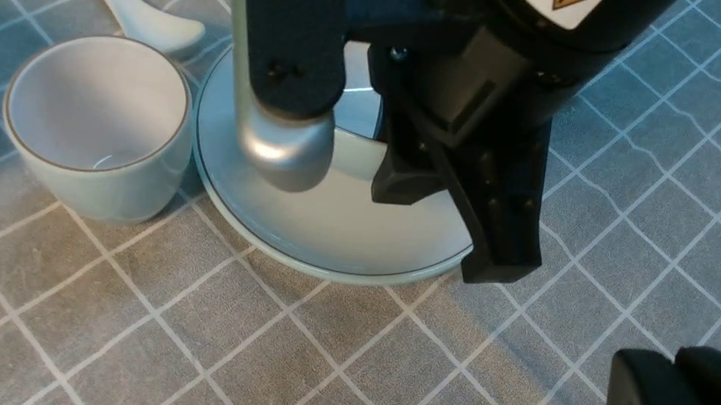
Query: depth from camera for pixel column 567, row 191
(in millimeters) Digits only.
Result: 397
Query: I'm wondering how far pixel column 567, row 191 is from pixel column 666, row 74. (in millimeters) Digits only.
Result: 133
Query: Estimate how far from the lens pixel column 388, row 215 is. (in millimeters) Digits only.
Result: 362
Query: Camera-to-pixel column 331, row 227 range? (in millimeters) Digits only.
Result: 352
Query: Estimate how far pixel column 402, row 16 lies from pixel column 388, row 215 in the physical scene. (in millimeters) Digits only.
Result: 193
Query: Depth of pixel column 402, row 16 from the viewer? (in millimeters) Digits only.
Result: 177
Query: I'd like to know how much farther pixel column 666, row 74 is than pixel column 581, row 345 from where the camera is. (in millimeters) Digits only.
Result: 107
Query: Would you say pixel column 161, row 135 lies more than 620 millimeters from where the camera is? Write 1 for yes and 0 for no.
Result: 0
